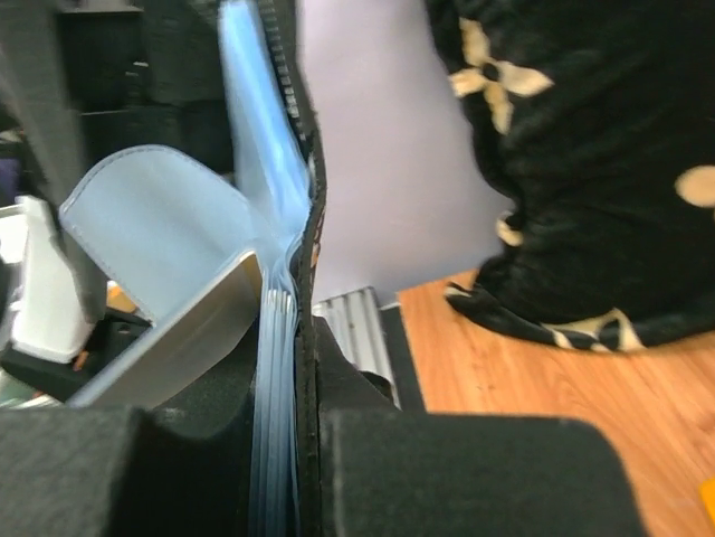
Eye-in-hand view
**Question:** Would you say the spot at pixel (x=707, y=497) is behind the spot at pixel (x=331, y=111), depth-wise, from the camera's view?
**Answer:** no

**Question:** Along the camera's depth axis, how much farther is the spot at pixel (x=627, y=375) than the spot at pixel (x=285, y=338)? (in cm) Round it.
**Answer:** 50 cm

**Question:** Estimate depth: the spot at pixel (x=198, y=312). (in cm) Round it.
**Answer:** 10 cm

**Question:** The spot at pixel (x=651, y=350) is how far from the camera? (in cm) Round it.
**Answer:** 60 cm

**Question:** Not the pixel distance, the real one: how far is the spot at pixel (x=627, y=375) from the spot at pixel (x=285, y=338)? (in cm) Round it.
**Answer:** 61 cm

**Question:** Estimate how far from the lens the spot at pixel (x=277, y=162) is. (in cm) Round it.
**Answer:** 10 cm

